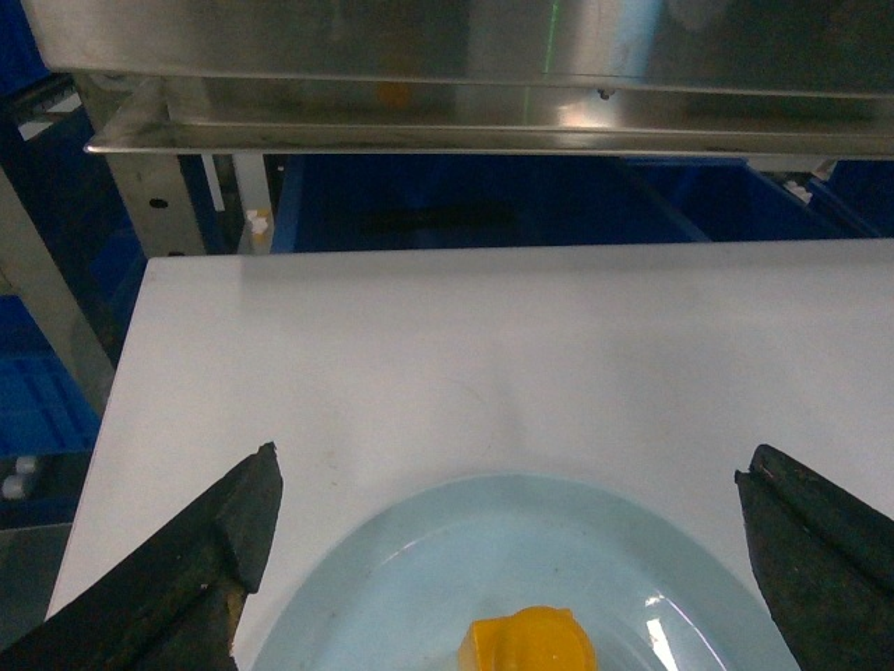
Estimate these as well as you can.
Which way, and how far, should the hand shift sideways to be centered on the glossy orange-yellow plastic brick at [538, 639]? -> right: 1.2cm
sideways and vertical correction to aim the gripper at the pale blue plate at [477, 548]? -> left: 0.1cm; down: 9.8cm
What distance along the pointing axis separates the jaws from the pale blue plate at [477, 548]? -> roughly 6.6cm
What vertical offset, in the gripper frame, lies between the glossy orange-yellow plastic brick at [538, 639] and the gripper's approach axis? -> down: 6.4cm
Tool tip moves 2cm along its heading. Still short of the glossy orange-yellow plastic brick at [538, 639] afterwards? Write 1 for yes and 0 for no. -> 0
